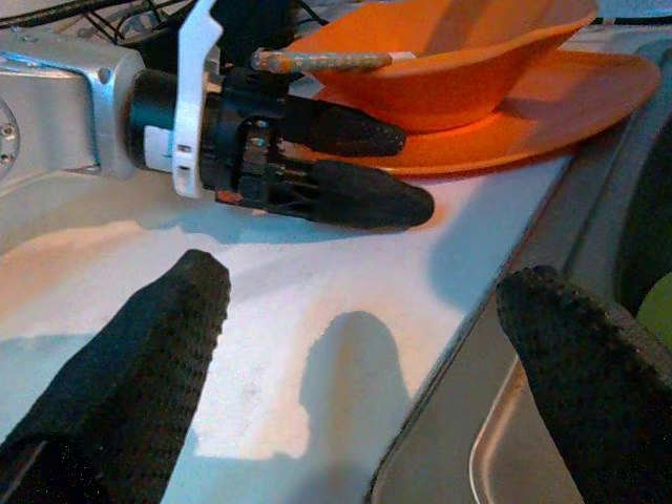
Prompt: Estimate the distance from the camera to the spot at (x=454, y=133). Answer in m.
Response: Along the camera's viewing axis, the spot at (x=454, y=133) is 0.258 metres out.

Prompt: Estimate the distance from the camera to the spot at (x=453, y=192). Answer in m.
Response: Along the camera's viewing axis, the spot at (x=453, y=192) is 0.218 metres out.

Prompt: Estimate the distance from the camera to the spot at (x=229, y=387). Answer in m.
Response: Along the camera's viewing axis, the spot at (x=229, y=387) is 0.152 metres out.

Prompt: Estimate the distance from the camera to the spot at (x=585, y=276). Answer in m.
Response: Along the camera's viewing axis, the spot at (x=585, y=276) is 0.161 metres out.

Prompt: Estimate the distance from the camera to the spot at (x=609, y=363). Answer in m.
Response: Along the camera's viewing axis, the spot at (x=609, y=363) is 0.067 metres out.

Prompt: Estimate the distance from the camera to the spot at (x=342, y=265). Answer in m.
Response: Along the camera's viewing axis, the spot at (x=342, y=265) is 0.191 metres out.

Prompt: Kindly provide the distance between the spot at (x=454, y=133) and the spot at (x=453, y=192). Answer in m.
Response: The segment joining the spot at (x=454, y=133) and the spot at (x=453, y=192) has a length of 0.058 metres.

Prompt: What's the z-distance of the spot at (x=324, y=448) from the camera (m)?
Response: The z-distance from the camera to the spot at (x=324, y=448) is 0.129 metres.

